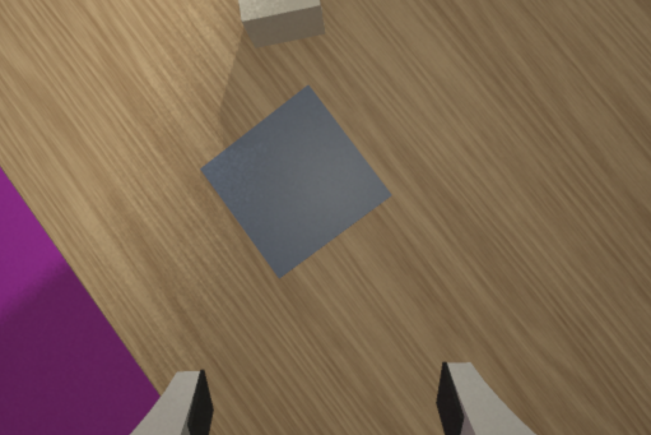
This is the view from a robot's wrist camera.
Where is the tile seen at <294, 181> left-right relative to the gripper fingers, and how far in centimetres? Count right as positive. -1.3
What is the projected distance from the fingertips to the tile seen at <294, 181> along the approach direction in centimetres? 25.1
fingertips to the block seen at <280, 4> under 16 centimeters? No.
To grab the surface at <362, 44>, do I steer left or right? right
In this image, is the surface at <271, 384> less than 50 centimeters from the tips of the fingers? Yes.
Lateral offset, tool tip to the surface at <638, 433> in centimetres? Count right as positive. 23.2
